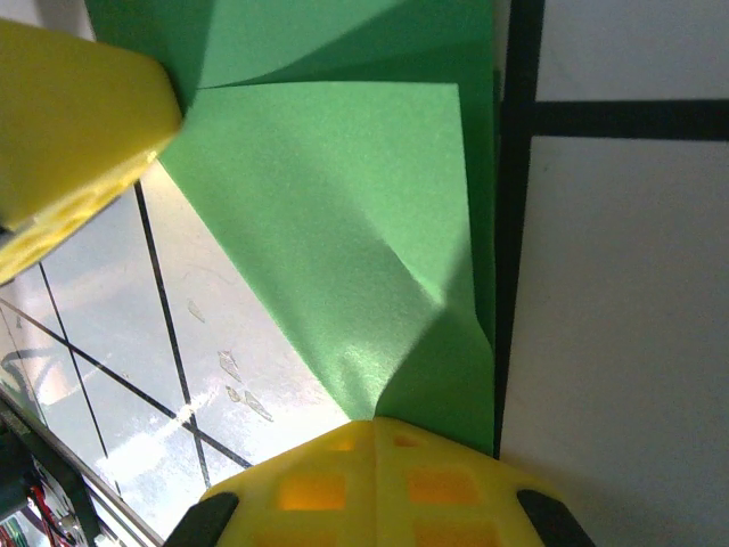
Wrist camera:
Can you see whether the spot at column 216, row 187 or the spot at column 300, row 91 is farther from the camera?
The spot at column 216, row 187.
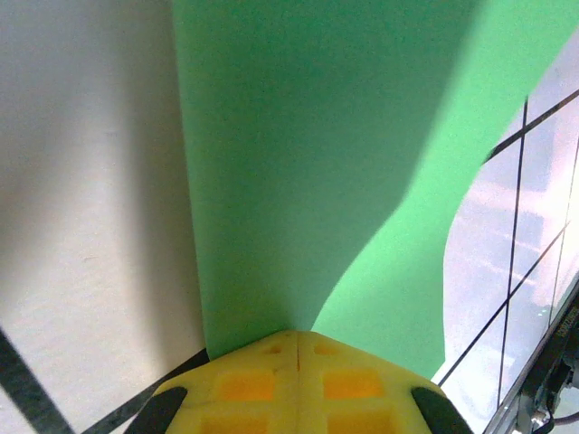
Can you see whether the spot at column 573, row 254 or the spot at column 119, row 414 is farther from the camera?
The spot at column 573, row 254.
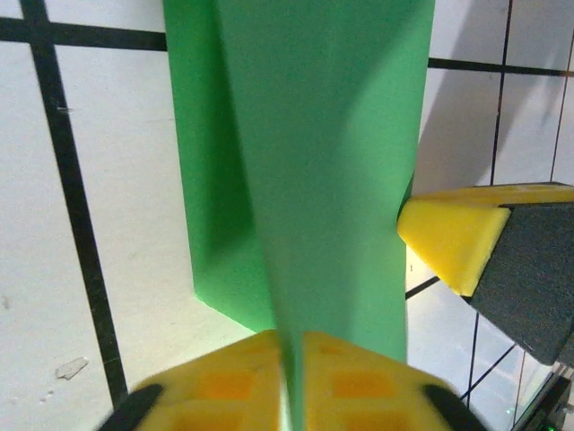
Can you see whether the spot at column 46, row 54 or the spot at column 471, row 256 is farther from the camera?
The spot at column 471, row 256.
